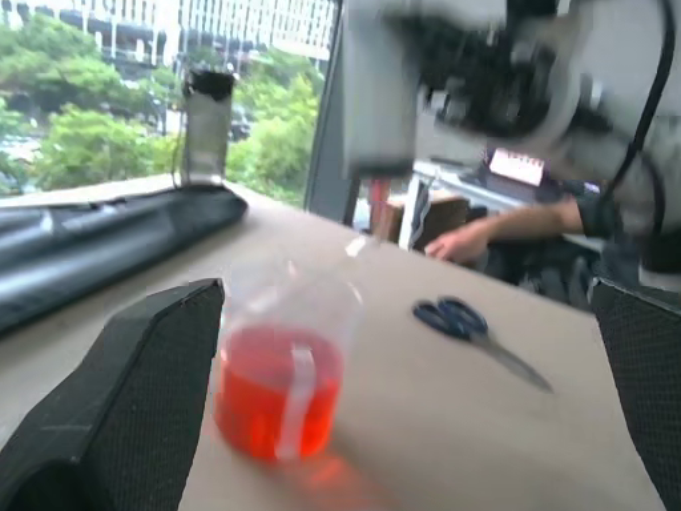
greater camera distance (the spot at pixel (450, 346), the spot at pixel (624, 128)): The spot at pixel (450, 346).
the spot at pixel (427, 83) camera depth: 304 mm.
the spot at pixel (165, 236) camera range: 567 mm.
